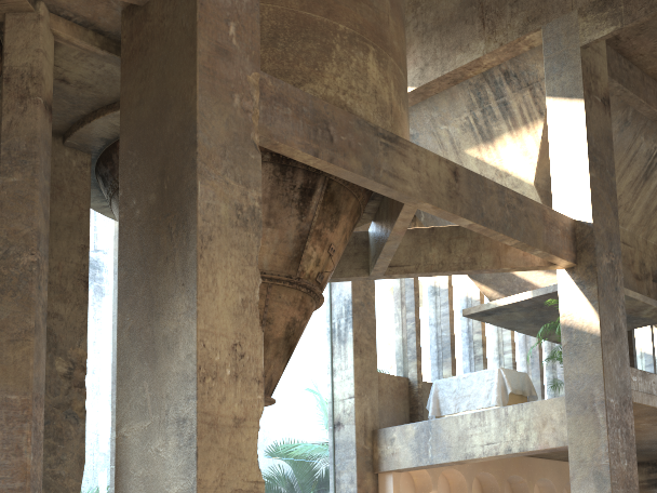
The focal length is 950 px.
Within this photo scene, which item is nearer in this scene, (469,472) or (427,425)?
(427,425)

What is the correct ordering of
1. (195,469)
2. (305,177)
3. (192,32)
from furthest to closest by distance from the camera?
(305,177) → (192,32) → (195,469)

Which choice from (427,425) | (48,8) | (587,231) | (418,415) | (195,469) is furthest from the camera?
(418,415)

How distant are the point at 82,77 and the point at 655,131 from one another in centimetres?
1065

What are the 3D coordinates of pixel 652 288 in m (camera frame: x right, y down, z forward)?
(8.27, 1.02, 24.07)

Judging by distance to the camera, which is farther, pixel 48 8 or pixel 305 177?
pixel 305 177

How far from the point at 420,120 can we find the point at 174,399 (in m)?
10.4

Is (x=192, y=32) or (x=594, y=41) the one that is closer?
(x=192, y=32)

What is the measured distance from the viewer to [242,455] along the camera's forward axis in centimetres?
696

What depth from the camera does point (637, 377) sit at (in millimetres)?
13259

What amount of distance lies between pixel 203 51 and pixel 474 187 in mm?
4674

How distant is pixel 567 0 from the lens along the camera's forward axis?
46.2ft

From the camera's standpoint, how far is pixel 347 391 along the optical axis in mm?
15512

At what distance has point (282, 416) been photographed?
59.0m

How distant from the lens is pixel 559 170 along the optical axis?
44.2ft

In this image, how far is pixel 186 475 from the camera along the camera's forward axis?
6.73 m

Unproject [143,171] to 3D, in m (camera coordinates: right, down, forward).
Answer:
(-1.48, -0.58, 8.00)

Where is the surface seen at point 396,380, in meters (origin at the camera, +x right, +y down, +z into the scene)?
(1.16, 2.29, 16.33)

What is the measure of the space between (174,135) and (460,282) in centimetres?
5111

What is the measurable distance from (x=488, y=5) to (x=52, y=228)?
7.91 m

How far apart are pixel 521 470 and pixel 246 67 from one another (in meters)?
11.8

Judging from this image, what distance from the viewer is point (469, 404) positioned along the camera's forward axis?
14908 millimetres

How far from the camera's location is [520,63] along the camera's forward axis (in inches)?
593
